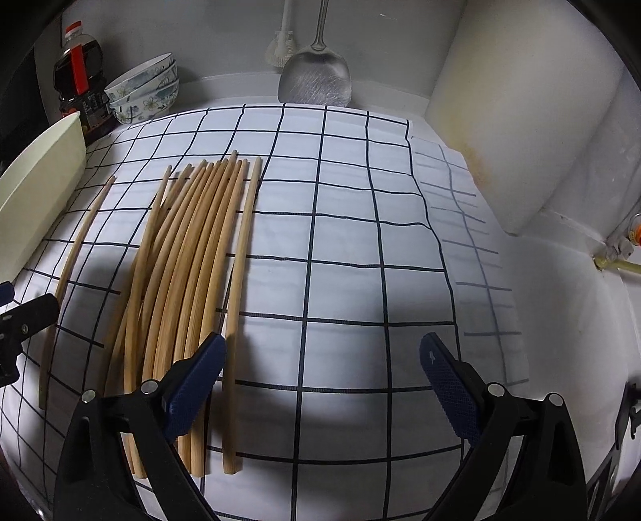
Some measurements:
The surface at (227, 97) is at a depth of 307 millimeters.
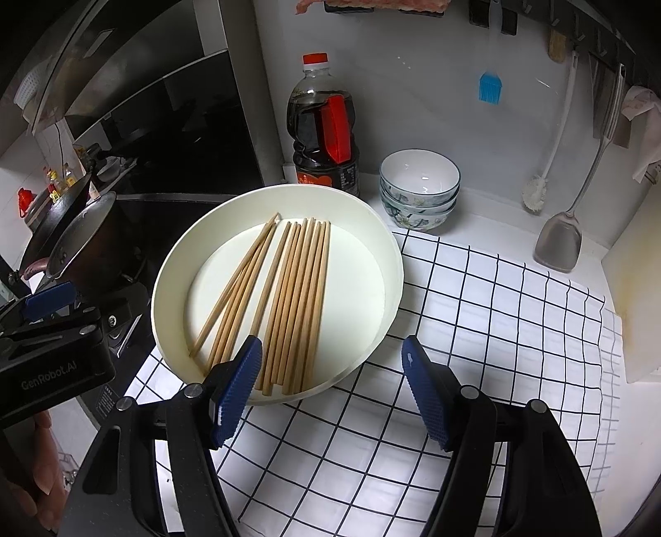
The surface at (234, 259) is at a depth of 342 millimeters.
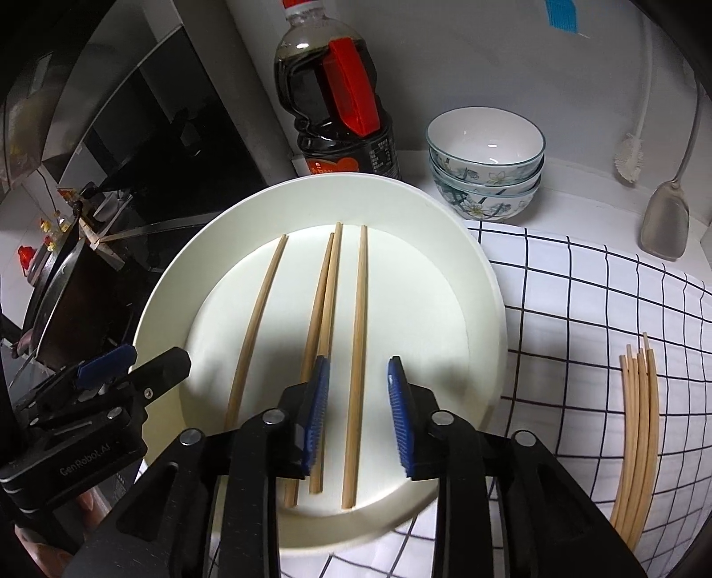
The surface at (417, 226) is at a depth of 211 millimeters.
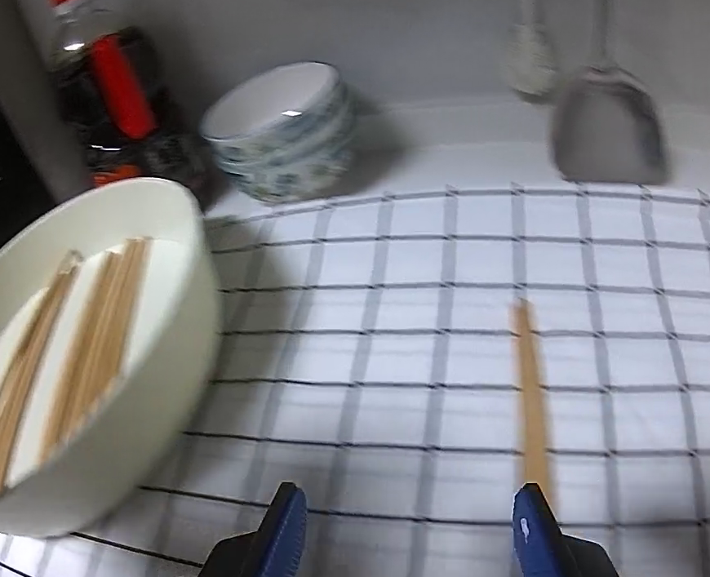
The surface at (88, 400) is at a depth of 295 millimeters.
